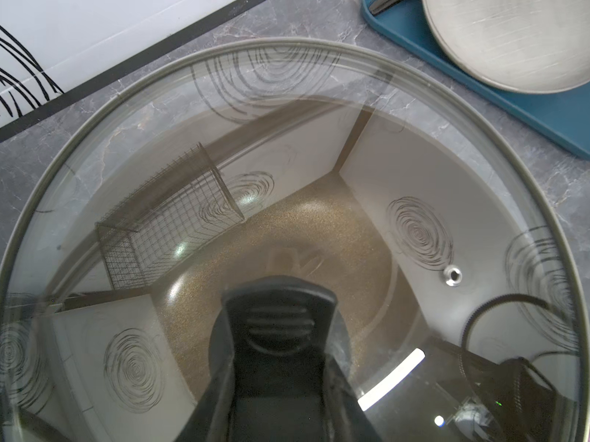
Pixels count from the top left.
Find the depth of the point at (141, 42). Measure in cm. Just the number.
28.4
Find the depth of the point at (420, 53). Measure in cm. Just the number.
27.5
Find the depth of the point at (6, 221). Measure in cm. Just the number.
23.0
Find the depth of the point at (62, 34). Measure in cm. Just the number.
23.9
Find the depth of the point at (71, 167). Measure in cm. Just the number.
12.3
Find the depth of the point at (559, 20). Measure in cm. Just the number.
28.2
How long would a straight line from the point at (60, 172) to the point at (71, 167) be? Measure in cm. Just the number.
0.5
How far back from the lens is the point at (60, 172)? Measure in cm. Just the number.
12.0
